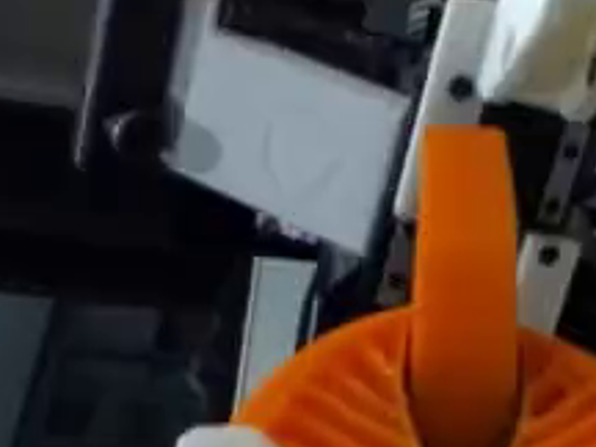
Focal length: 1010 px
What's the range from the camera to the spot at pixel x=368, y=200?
35.0cm or so.
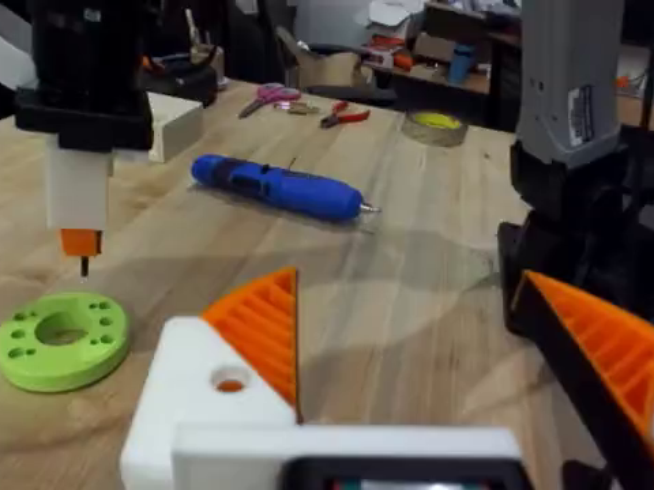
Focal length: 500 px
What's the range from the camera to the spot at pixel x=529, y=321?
19.0cm or so.
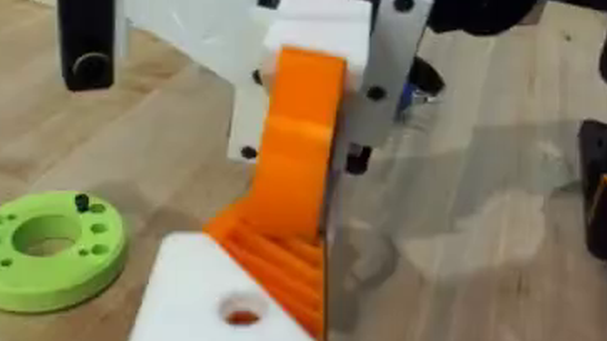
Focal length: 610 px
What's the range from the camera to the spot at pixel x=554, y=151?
54.3cm or so.
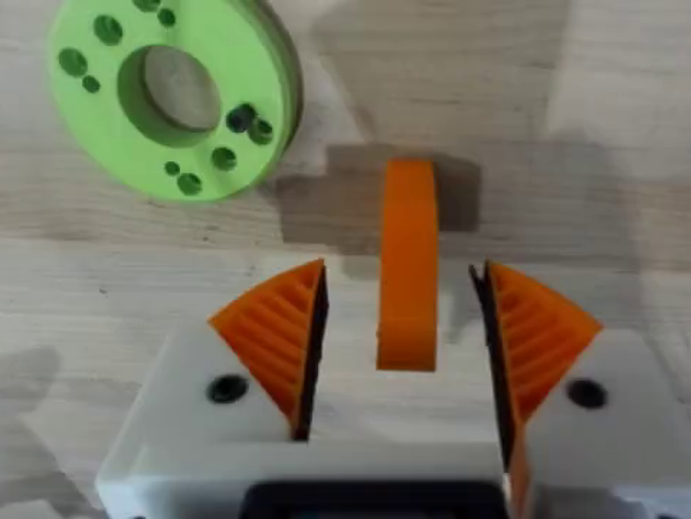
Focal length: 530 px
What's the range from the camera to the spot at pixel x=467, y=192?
23.0cm or so.
